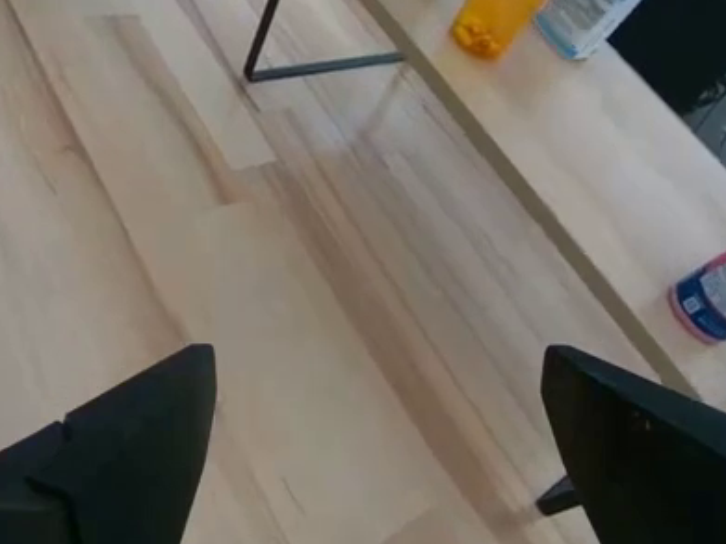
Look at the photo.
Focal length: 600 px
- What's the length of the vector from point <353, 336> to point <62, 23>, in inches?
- 13.1 inches
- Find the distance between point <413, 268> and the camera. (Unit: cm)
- 46.8 centimeters
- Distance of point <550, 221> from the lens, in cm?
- 33.0 centimeters
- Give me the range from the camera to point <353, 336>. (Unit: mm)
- 411 millimeters
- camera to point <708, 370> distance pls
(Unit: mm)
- 311 millimeters
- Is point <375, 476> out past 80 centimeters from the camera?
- nope
